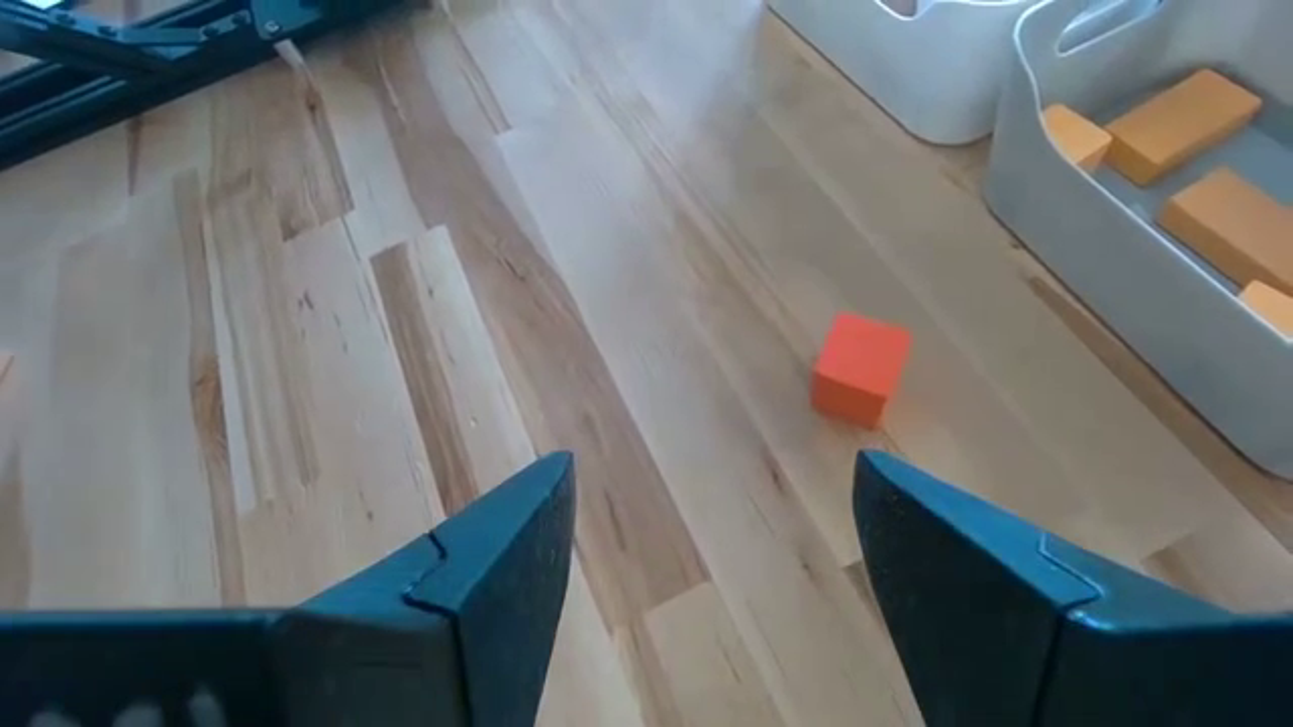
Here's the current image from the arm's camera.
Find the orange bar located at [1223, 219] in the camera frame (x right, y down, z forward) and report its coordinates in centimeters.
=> (22.9, -6.0, 26.4)
